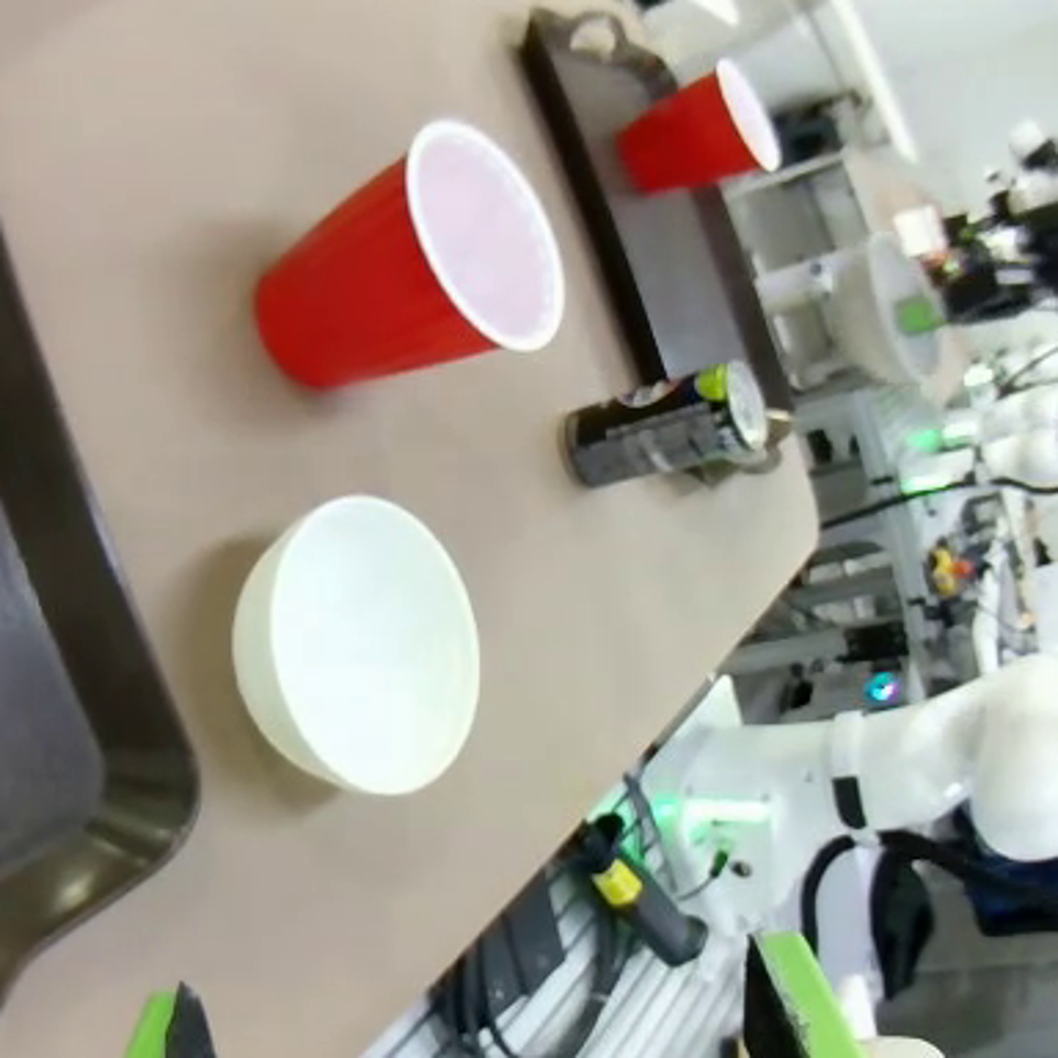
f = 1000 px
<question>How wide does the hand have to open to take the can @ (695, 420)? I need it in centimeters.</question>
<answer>5.1 centimetres.</answer>
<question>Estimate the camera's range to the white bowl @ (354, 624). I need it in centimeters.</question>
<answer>37.3 centimetres.</answer>
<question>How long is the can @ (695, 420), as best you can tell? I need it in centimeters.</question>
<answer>12.3 centimetres.</answer>
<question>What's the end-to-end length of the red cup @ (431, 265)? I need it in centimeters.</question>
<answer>12.3 centimetres.</answer>
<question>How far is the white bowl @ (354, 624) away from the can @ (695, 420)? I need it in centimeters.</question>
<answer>26.2 centimetres.</answer>
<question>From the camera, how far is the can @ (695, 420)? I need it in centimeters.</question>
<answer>53.6 centimetres.</answer>
